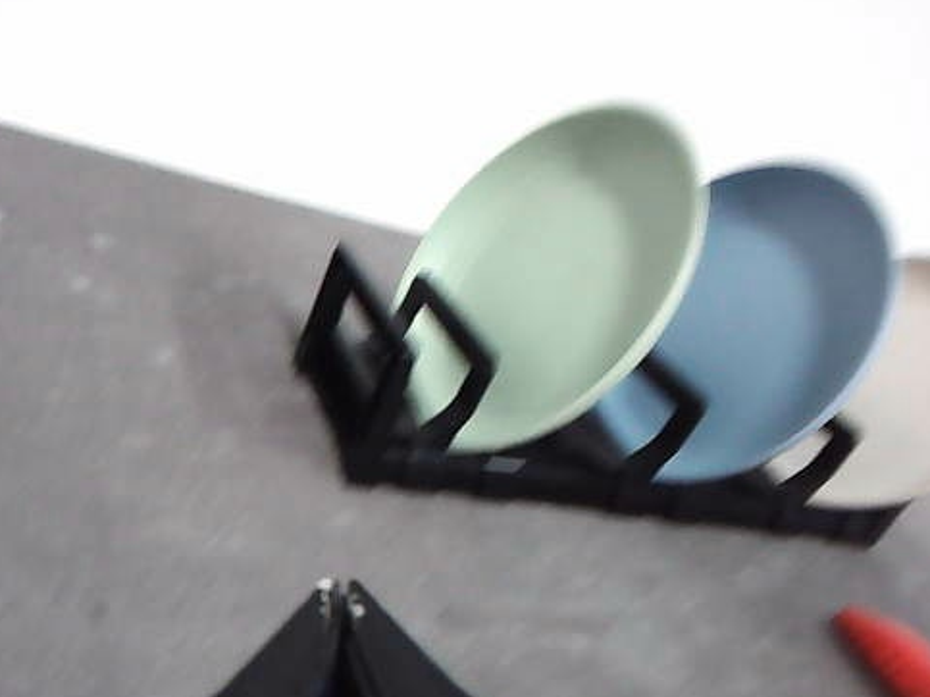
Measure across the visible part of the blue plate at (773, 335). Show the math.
Physical span ≈ 19.0 cm
Edge pixels: (722, 476), (825, 173)
Apparent span = √((825 − 722)² + (476 − 173)²) = 320 px
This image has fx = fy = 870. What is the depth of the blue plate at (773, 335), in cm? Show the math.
Distance from the camera = focal length × physical span ÷ apparent span = 870 × 19.0 ÷ 320 = 51.7 cm
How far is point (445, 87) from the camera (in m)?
0.786
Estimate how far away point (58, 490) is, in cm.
35.2
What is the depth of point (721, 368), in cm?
54.6
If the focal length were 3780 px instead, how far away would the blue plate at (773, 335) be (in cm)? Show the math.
Distance from the camera = focal length × physical span ÷ apparent span = 3780 × 19.0 ÷ 320 = 224.4 cm
